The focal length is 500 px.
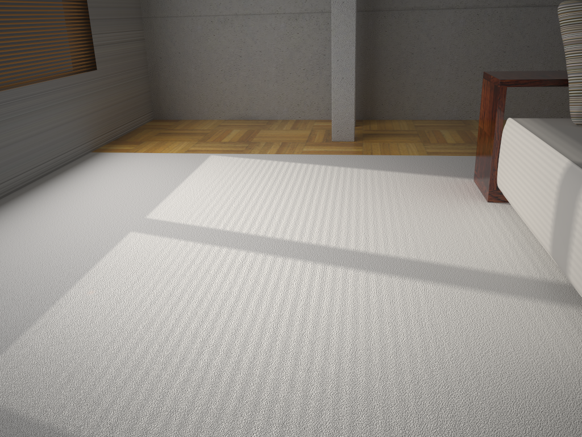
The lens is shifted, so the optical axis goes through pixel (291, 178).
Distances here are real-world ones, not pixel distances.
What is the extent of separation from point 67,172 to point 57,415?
8.60 ft

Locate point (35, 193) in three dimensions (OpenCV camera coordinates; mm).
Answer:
(-1704, 99, 3350)

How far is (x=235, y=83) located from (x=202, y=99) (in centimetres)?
42

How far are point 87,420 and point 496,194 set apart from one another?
7.92ft

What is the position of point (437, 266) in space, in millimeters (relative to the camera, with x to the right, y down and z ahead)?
(657, 394, 2246)

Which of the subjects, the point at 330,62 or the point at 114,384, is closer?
the point at 114,384

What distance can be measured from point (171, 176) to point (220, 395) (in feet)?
7.55

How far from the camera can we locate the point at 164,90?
551 cm

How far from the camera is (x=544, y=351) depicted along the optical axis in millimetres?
1675

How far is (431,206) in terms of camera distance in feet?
9.63

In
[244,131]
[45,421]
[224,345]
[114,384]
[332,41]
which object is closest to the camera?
[45,421]

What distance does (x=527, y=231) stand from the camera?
2572 millimetres

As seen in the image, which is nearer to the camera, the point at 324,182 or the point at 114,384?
the point at 114,384

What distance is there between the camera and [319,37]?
201 inches

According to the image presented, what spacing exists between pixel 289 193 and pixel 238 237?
2.27ft

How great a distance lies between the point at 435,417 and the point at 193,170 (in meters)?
2.68

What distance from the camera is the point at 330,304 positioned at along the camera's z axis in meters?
1.98

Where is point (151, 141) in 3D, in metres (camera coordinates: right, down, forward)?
(-1.29, -0.33, 4.63)

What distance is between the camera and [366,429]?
138 cm

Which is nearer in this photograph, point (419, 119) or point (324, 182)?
point (324, 182)

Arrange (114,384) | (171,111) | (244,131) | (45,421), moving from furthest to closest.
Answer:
1. (171,111)
2. (244,131)
3. (114,384)
4. (45,421)

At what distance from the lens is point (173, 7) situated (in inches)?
206

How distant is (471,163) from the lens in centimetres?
372
